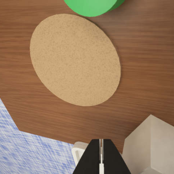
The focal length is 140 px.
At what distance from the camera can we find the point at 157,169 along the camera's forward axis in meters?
0.089

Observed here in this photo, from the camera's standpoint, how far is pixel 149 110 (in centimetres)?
12.7

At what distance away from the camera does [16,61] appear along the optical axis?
0.158 meters

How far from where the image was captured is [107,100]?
0.461 ft

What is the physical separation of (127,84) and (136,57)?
26mm

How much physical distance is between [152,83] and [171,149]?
55 millimetres

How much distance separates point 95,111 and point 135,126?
0.047 m

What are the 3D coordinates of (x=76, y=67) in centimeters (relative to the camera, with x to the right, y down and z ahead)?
(-1.0, -1.8, 12.7)

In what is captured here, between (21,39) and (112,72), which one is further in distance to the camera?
(21,39)

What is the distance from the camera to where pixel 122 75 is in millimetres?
118

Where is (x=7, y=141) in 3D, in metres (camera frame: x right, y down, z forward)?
(-0.169, 0.115, 0.304)

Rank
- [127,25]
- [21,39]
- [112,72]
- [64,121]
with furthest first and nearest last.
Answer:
[64,121] → [21,39] → [112,72] → [127,25]

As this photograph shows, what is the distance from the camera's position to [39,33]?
4.84 inches

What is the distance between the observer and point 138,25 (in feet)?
0.305

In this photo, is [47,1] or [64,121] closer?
[47,1]

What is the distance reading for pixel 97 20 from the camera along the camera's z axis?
102mm

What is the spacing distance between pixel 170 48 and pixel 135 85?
0.131 feet
